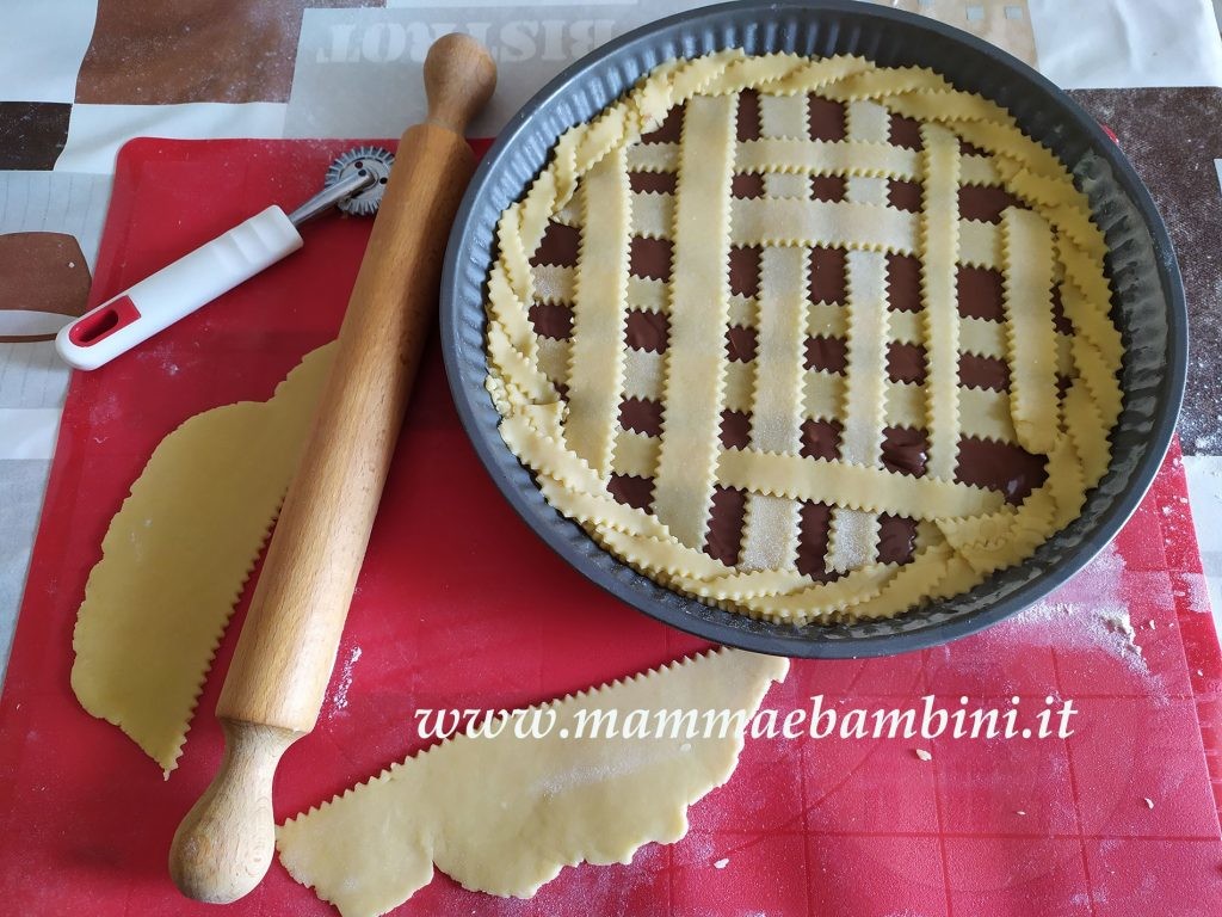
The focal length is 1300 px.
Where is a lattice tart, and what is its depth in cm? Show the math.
Location: (804, 336)
Edges: (492, 271), (1117, 399)
Apparent size = √((1117 − 492)² + (399 − 271)²) = 638 px
True size ≈ 27.7 cm
Distance from the camera = focal length × true size / apparent size = 1300 × 27.7 / 638 = 56.4 cm
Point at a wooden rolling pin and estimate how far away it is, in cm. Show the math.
Location: (335, 487)
Edges: (207, 897), (469, 41)
Apparent size = √((469 − 207)² + (897 − 41)²) = 895 px
True size ≈ 36.4 cm
Distance from the camera = focal length × true size / apparent size = 1300 × 36.4 / 895 = 52.9 cm
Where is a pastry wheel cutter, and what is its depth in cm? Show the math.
Location: (218, 264)
Edges: (65, 357), (393, 159)
Apparent size = √((393 − 65)² + (357 − 159)²) = 383 px
True size ≈ 17.6 cm
Distance from the camera = focal length × true size / apparent size = 1300 × 17.6 / 383 = 59.7 cm
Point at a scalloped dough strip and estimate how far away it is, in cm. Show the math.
Location: (776, 363)
Edges: (769, 568), (787, 96)
Apparent size = √((787 − 769)² + (568 − 96)²) = 472 px
True size ≈ 20.3 cm
Distance from the camera = focal length × true size / apparent size = 1300 × 20.3 / 472 = 55.9 cm
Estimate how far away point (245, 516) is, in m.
0.574
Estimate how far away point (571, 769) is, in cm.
54.2
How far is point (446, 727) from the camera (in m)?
0.553
